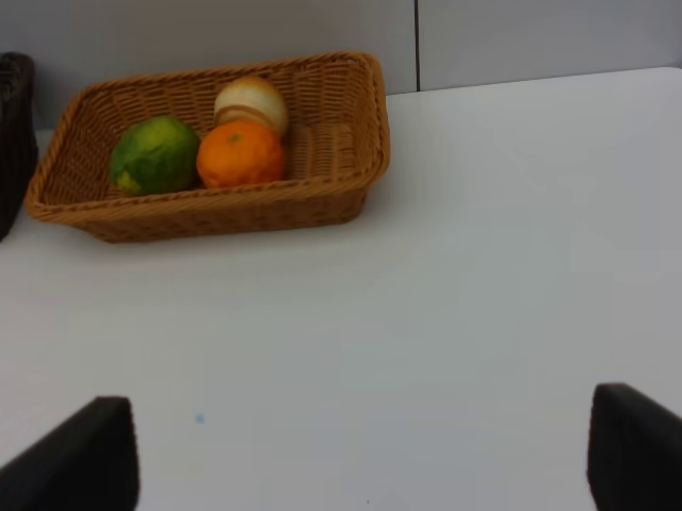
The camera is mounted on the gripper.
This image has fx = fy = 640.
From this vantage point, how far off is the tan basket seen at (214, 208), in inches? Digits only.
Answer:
19.4
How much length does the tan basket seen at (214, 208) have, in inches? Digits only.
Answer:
11.7
